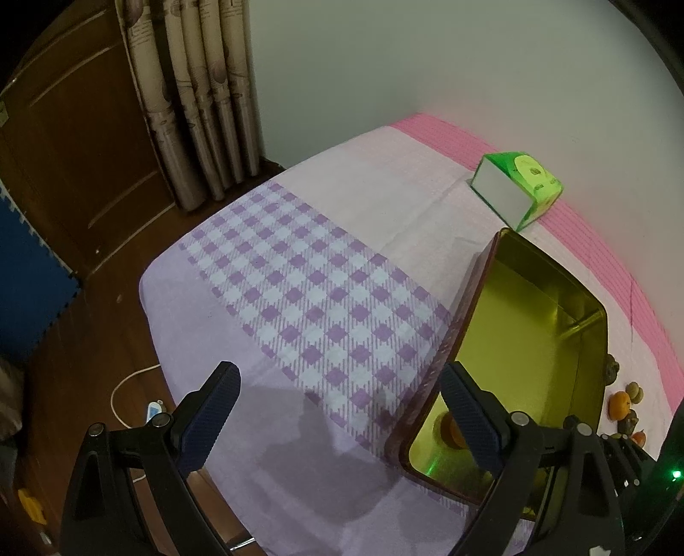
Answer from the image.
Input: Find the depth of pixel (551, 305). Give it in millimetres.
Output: 235 mm.
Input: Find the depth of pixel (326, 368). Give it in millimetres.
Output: 198 mm.
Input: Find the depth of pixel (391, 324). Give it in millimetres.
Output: 218 mm.
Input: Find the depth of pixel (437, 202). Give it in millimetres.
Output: 300 mm.
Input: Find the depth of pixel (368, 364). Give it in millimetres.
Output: 201 mm.
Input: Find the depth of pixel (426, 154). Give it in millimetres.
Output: 359 mm.
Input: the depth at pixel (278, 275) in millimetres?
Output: Estimated at 237 mm.
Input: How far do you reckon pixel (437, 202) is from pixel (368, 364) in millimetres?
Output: The distance is about 219 mm.
